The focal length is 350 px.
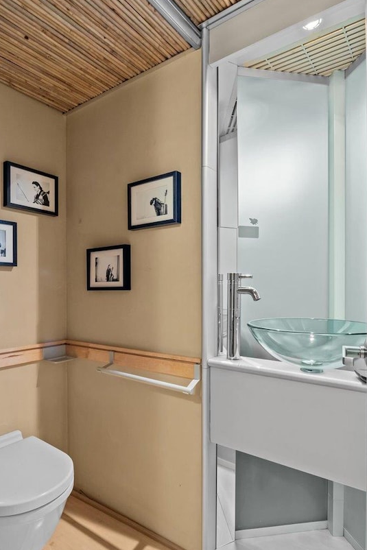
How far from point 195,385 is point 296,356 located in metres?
0.44

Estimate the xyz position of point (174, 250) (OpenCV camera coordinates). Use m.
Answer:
(-0.04, -0.11, 1.57)

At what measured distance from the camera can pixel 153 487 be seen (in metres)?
1.59

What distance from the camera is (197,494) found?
1.45 metres

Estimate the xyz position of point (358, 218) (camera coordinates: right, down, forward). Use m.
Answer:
(0.72, -0.23, 1.50)

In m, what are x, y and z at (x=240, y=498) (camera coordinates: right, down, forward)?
(0.25, 0.97, 1.49)

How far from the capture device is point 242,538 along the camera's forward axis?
148cm

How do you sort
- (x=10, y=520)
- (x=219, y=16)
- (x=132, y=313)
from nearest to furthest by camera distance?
(x=10, y=520), (x=219, y=16), (x=132, y=313)

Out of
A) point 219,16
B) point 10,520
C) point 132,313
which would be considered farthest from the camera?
point 132,313

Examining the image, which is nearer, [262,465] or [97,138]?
[262,465]

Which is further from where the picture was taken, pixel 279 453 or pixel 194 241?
pixel 194 241

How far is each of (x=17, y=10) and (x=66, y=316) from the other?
1395 millimetres

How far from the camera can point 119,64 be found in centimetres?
164

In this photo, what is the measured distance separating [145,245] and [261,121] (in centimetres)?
77

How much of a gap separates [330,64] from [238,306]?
1106 millimetres

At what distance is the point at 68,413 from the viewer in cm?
197

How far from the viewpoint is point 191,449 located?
1480 mm

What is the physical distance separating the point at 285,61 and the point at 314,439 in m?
1.50

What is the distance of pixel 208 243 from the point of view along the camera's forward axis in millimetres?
1463

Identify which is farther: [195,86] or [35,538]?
[195,86]

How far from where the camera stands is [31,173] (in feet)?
5.97

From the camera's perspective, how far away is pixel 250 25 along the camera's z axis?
4.36 ft

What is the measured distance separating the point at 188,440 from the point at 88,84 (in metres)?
1.76
